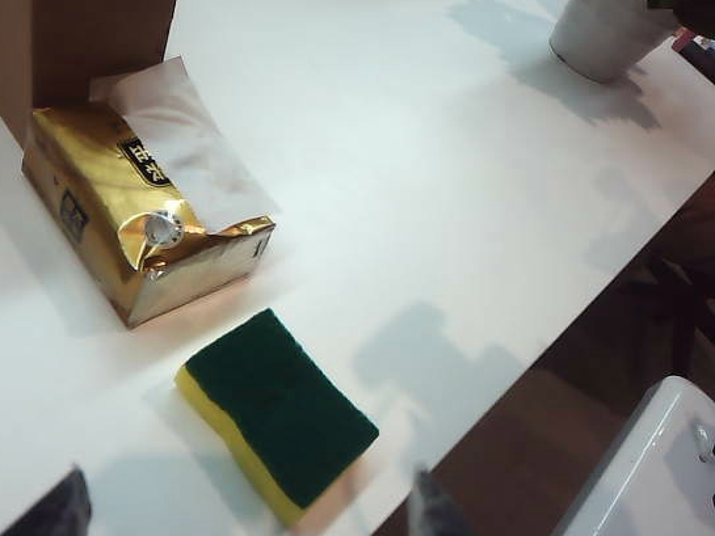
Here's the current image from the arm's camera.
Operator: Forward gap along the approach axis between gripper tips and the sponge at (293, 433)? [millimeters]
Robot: ~175 mm
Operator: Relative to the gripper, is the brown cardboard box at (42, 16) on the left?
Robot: yes
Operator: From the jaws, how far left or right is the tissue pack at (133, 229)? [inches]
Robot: left 3.6 in
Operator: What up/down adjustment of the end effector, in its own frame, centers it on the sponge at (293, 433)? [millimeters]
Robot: down 166 mm
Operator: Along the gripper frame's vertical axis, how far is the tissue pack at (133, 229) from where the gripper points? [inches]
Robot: down 2.8 in
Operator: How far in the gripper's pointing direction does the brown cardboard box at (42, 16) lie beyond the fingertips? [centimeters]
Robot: ~28.1 cm
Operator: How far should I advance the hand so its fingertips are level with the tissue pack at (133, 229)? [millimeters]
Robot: ~234 mm
